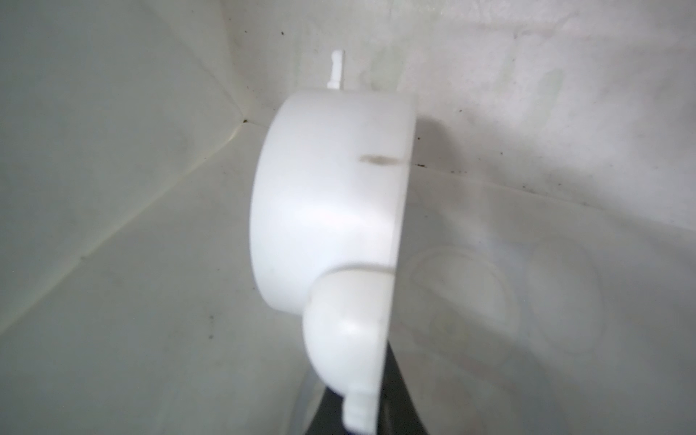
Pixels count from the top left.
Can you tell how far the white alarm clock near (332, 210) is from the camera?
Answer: roughly 6.5 cm
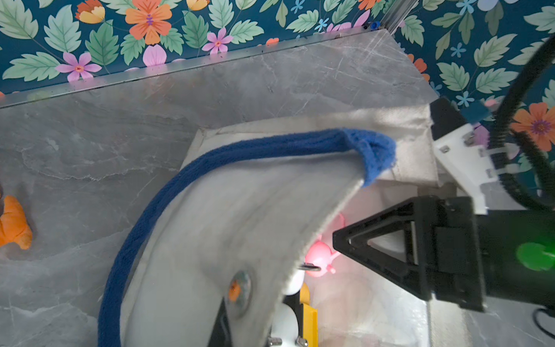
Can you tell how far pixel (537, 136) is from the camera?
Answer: roughly 58.7 cm
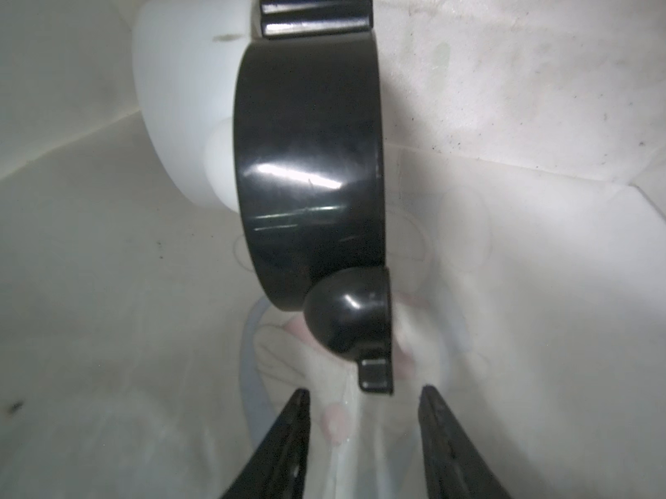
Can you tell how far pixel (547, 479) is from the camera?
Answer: roughly 15.3 cm
